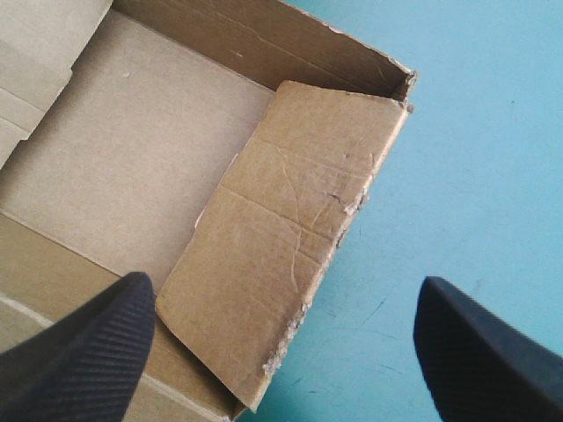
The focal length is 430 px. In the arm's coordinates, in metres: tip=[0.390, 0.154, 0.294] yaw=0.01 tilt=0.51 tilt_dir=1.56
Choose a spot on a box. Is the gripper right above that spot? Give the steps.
Box: pixel (208, 153)
Going straight down, the gripper lands at: (277, 274)
Error right in the picture ≈ -0.051 m
Error up in the picture ≈ 0.085 m
Picture right, in the arm's axes = (cos(yaw), sin(yaw)) = (cos(0.01), sin(0.01)) = (1.000, 0.010)
Picture up, in the arm's axes = (-sin(yaw), cos(yaw)) = (-0.010, 1.000)
Move = error right * picture right + error up * picture up = -0.051 * (1.000, 0.010) + 0.085 * (-0.010, 1.000) = (-0.052, 0.084) m
New position = tip + move = (0.390, 0.154) + (-0.052, 0.084) = (0.338, 0.238) m
Length of the move = sqrt((-0.052)^2 + 0.084^2) = 0.099 m
Lined up (within 0.02 m)? 0.099 >= 0.02, so no
